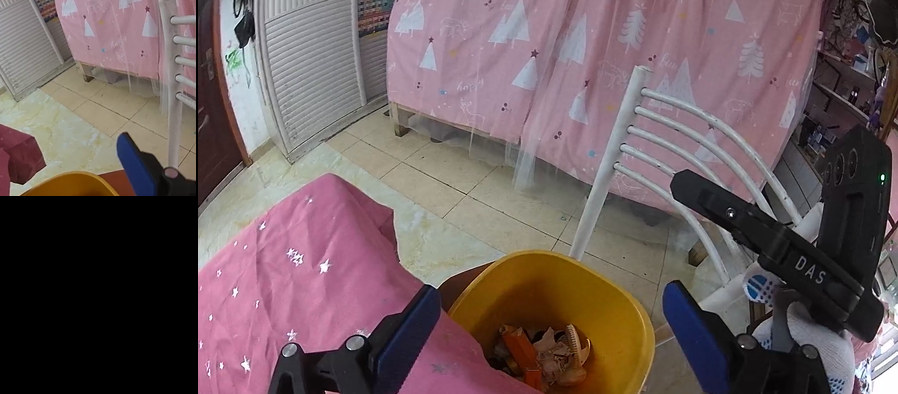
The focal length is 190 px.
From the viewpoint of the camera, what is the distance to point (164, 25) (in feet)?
0.946

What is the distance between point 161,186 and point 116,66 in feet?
4.345

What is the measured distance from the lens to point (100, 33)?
4.346 ft

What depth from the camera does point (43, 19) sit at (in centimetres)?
198.4

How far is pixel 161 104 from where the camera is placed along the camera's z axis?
3.785ft

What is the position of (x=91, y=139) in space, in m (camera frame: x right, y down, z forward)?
(-0.038, 0.281, 1.256)

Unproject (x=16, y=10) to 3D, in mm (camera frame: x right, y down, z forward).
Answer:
(-858, -975, 1759)

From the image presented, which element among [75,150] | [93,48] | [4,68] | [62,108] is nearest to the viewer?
[75,150]

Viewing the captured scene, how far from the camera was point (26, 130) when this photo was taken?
1.572 meters

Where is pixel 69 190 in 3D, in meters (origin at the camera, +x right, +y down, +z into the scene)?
(-0.046, 0.178, 0.327)

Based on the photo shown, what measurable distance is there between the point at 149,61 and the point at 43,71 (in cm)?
146.4

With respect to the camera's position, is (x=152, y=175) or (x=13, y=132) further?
(x=13, y=132)

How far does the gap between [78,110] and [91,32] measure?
2.141 ft

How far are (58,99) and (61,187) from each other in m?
1.545

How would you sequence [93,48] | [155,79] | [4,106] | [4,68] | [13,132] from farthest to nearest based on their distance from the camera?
[4,106] > [4,68] > [93,48] > [155,79] > [13,132]

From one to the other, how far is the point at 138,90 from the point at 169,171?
128.3cm

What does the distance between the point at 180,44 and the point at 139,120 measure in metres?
1.017

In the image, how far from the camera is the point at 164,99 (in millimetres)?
1123

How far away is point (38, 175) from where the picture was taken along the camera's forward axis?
1.118 m

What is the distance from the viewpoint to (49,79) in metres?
2.242

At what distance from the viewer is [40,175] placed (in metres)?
1.116

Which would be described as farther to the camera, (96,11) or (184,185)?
(96,11)

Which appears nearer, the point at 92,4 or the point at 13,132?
the point at 13,132
